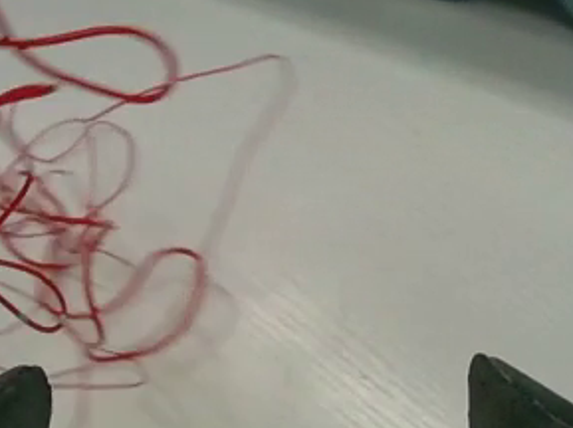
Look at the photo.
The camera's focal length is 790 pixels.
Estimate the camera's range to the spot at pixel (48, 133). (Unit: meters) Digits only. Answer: 0.446
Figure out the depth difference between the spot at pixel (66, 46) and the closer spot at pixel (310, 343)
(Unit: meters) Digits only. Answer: 0.133
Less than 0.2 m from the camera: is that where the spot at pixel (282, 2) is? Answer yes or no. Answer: No
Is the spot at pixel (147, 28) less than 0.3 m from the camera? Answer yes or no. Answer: No
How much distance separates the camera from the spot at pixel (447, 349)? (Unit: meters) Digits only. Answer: 0.324
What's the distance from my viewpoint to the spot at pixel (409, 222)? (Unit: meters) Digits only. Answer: 0.357
